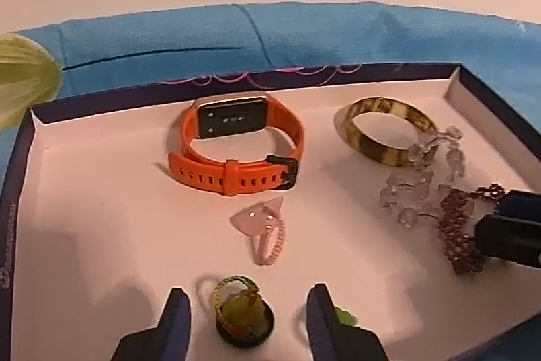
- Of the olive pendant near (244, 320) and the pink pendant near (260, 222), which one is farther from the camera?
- The farther one is the pink pendant.
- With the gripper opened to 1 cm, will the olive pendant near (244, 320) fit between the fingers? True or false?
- False.
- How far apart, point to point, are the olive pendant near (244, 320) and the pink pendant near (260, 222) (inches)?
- Looks like 2.2 in.
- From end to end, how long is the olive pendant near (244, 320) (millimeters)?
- About 29 mm, I think.
